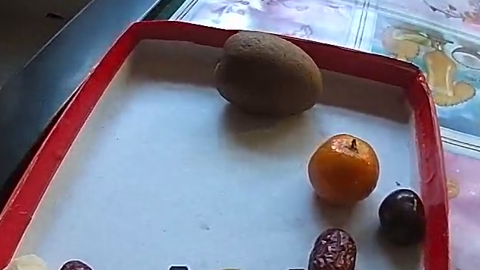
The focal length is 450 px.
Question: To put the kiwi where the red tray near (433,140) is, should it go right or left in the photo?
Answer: right

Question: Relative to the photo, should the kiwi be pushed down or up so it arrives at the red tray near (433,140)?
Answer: down

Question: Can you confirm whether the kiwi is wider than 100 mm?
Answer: no

